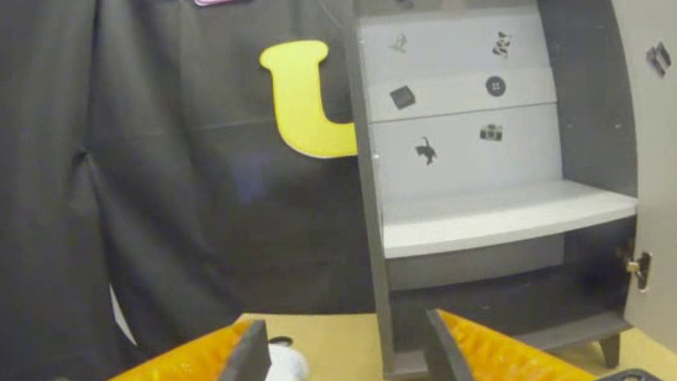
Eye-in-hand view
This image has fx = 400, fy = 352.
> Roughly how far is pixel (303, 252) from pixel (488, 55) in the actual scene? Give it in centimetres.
66.8 centimetres
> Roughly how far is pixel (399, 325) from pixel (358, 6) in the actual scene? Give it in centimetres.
70.7 centimetres
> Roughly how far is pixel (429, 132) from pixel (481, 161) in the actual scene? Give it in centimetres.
12.3 centimetres
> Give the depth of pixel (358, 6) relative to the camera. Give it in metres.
0.739 metres
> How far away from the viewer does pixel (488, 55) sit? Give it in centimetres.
71.4 centimetres
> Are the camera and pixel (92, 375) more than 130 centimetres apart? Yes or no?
no
